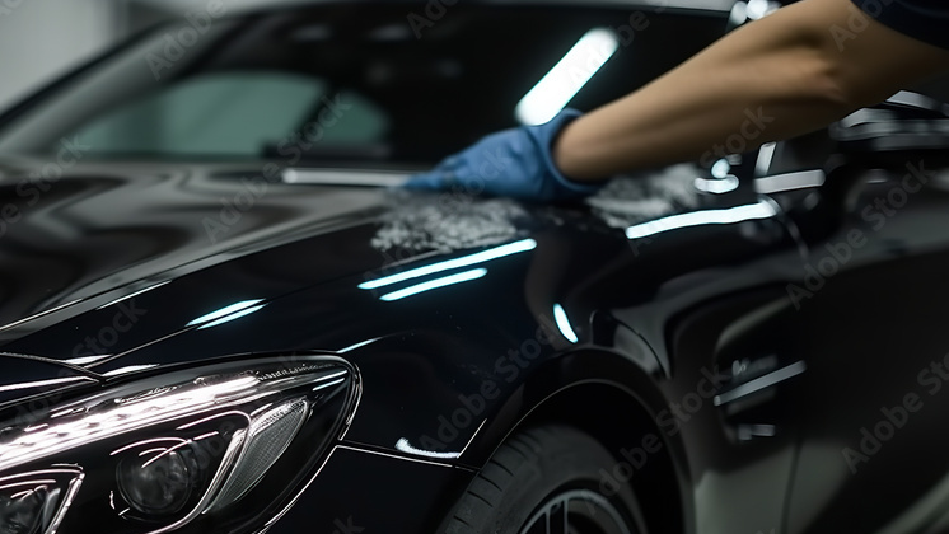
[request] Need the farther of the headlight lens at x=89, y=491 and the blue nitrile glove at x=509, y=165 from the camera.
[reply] blue nitrile glove
